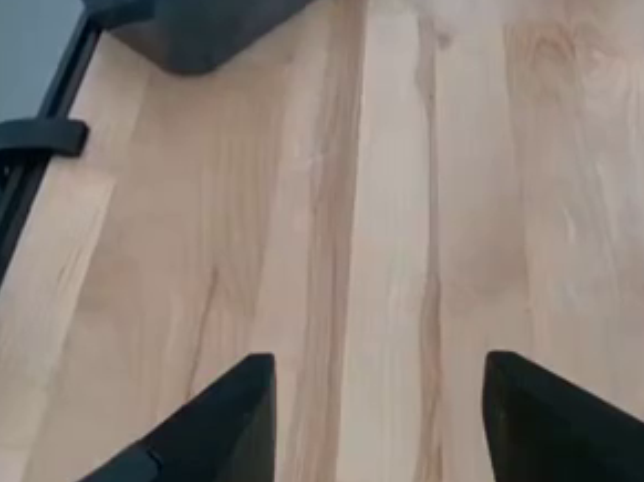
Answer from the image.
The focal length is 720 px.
I'd like the distance from the camera to point (142, 171).
Options: 90 cm | 42 cm
Answer: 42 cm
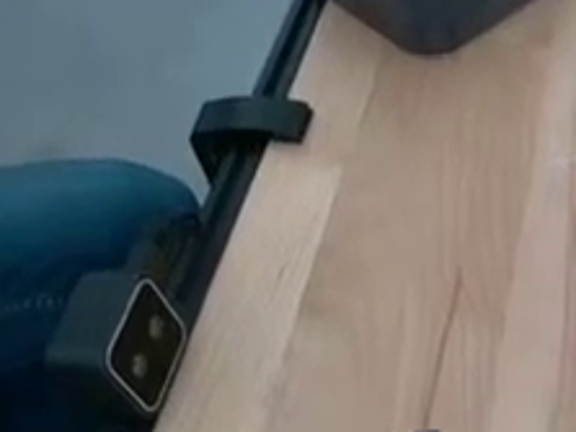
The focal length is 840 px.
I'd like the distance from the camera to point (329, 293).
Options: 39 cm | 5 cm | 10 cm | 20 cm
Answer: 39 cm
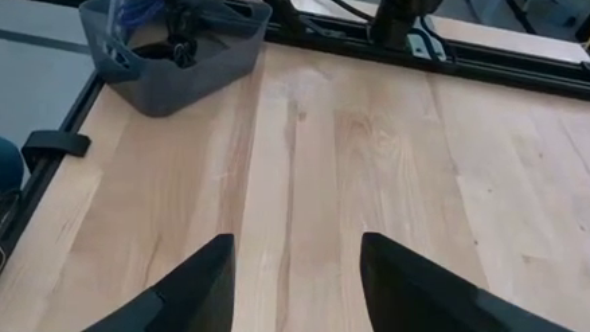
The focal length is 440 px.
I'd like the distance from the camera to point (543, 186).
Options: 25 cm | 53 cm
Answer: 53 cm
